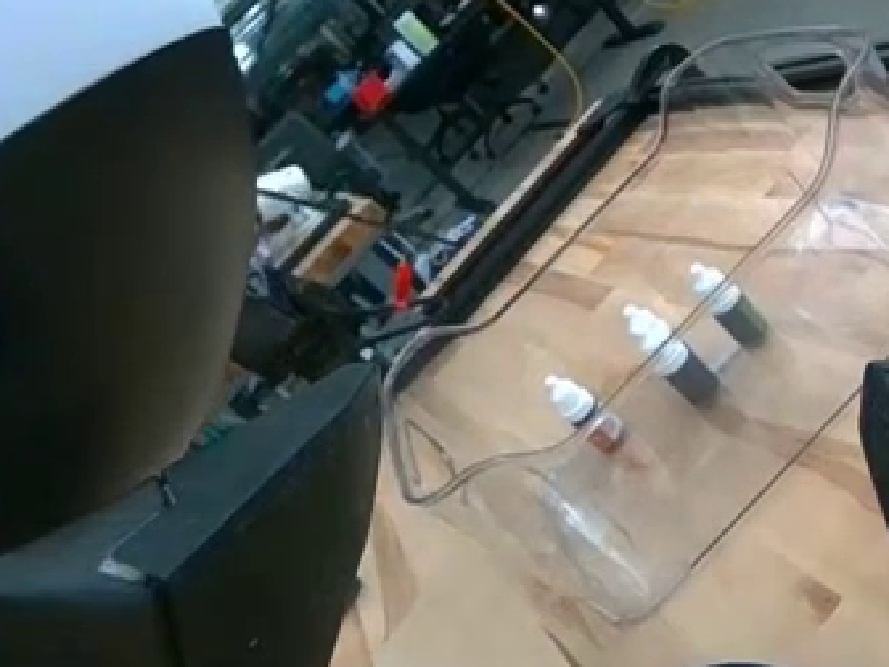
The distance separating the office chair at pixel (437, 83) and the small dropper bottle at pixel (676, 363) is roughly 4089 mm.
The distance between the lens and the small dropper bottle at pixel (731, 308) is 420 mm.
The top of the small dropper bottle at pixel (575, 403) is 38 mm above the work surface.
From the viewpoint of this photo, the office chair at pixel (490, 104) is 4463 mm away.
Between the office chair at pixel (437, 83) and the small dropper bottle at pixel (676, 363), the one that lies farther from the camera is the office chair.
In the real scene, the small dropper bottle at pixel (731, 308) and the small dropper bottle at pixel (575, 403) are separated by 94 mm, point to point.
